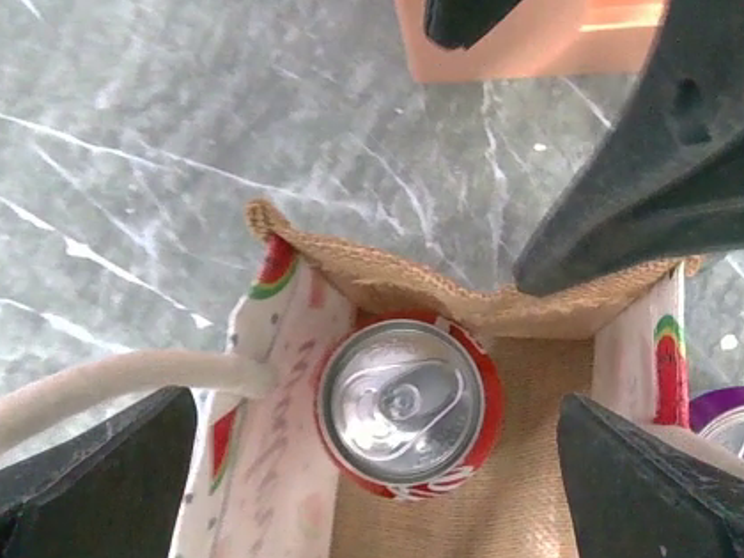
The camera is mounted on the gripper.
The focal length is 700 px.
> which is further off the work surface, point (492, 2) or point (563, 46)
It's point (492, 2).
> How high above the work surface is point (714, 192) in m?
It's 0.222 meters up.
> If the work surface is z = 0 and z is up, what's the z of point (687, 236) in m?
It's 0.202 meters up.
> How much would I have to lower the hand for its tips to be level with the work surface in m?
The tips are 0.191 meters up.
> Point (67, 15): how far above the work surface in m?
Its height is 0.000 meters.
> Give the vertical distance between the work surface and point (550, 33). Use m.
Its height is 0.040 meters.
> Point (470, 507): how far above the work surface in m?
Its height is 0.000 meters.
